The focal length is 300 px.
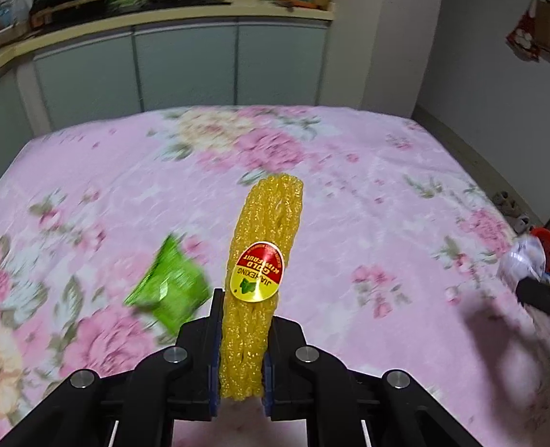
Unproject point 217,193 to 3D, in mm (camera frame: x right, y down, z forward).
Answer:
(-54, -29, 280)

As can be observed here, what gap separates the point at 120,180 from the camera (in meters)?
0.27

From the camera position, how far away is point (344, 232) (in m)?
0.27

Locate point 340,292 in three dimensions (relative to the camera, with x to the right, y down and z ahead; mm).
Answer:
(52, 54, 226)

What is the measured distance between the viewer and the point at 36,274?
0.19 metres

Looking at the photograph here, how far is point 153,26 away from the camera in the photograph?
2.499ft

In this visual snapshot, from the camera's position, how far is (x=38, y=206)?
228mm

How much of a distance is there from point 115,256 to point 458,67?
247.2 centimetres

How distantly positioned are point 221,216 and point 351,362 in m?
0.16

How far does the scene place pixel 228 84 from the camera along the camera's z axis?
1032 millimetres

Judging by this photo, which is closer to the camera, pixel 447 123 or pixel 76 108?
pixel 76 108

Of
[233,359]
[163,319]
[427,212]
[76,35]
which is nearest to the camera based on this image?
[233,359]

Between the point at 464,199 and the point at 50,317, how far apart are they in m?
0.46

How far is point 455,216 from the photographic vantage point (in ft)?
1.00

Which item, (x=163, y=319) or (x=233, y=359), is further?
(x=163, y=319)

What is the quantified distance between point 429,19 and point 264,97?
0.76 meters

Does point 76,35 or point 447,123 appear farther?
point 447,123

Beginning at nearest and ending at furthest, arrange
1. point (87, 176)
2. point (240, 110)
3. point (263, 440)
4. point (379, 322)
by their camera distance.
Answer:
point (263, 440)
point (379, 322)
point (87, 176)
point (240, 110)

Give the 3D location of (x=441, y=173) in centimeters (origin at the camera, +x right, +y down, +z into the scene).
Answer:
(23.5, -6.8, 36.4)

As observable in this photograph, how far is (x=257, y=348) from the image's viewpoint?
8.3 centimetres

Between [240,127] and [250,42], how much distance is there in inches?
31.08

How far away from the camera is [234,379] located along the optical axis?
0.08m

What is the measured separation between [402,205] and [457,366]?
178 mm
